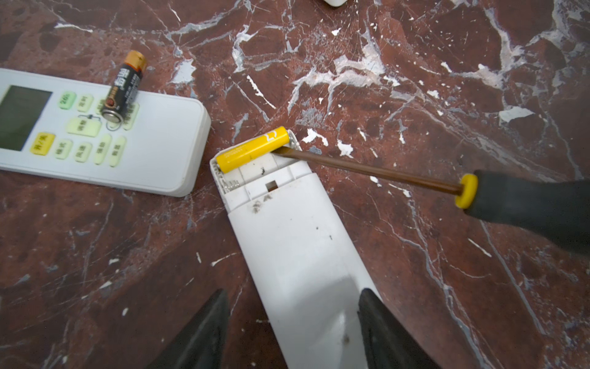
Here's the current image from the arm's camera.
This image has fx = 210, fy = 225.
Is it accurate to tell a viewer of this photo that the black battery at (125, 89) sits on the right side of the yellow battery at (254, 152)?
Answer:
no
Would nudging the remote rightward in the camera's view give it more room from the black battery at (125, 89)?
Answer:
yes
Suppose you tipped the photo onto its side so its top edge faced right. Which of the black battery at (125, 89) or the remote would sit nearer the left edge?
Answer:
the remote
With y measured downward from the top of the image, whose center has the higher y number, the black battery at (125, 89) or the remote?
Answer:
the remote
